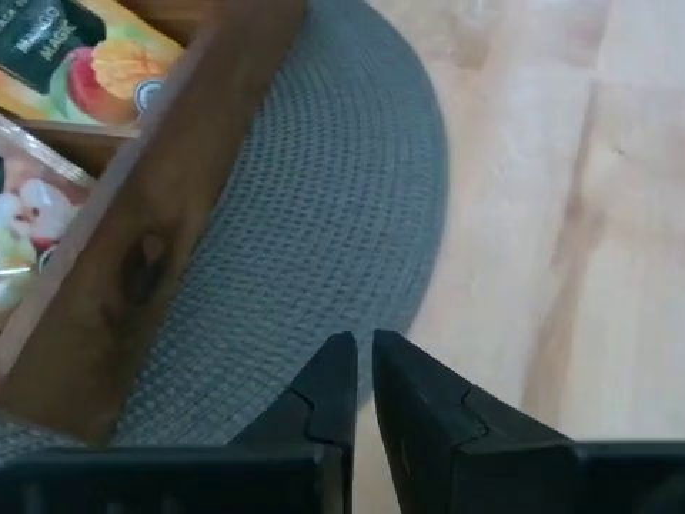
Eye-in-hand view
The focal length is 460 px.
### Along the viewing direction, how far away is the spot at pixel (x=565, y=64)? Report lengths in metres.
0.210 m or so.

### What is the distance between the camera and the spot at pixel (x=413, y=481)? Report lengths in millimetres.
Maybe 77 mm.

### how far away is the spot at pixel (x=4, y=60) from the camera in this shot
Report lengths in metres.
Roughly 0.144 m from the viewpoint.

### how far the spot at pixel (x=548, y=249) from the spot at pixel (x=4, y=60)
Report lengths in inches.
Roughly 7.5 in in a straight line.

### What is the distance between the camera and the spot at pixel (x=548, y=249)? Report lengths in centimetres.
I'd say 16.0 cm.

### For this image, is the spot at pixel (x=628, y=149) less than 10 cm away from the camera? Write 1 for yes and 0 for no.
0

